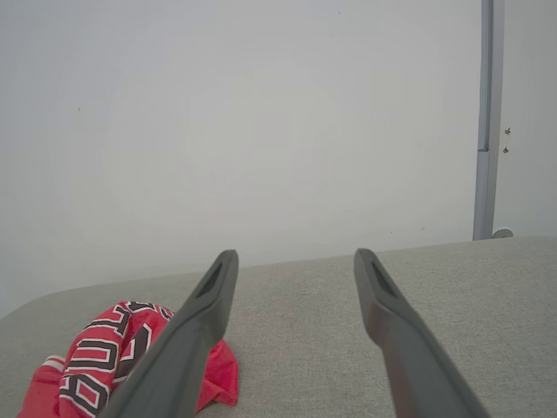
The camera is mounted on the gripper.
The estimated depth of the spot at (548, 245) from the camera is 398 mm.
The spot at (429, 154) appears at a camera distance of 540 mm.
The range from the camera to the spot at (46, 279) is 814 mm.
From where the picture was taken, the spot at (534, 345) is about 250 mm away.
The camera is separated from the spot at (155, 150) by 615 mm.
